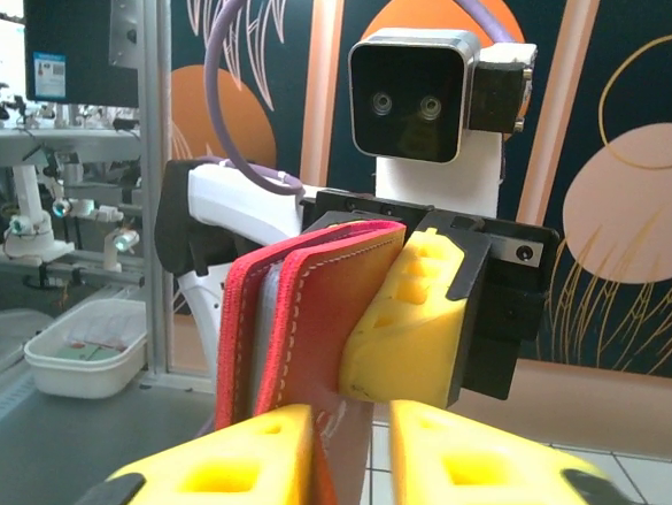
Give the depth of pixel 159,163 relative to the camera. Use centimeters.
About 71 centimeters.
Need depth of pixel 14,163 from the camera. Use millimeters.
It's 831 millimeters away.
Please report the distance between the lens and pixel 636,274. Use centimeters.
Around 73 centimeters.
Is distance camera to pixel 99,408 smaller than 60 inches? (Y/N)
Y
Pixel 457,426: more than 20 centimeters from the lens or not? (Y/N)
N
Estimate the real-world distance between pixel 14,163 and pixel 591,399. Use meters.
roughly 1.13 meters
